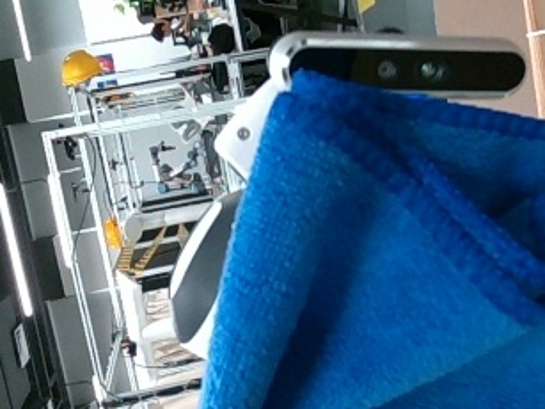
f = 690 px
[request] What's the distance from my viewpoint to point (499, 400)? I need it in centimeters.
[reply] 14.8
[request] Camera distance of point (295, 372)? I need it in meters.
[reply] 0.140
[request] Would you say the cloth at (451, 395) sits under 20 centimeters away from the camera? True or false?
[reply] true
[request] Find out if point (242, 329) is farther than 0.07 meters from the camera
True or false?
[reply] true
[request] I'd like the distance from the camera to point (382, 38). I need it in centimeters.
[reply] 25.1
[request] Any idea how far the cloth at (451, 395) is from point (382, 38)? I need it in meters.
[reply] 0.145
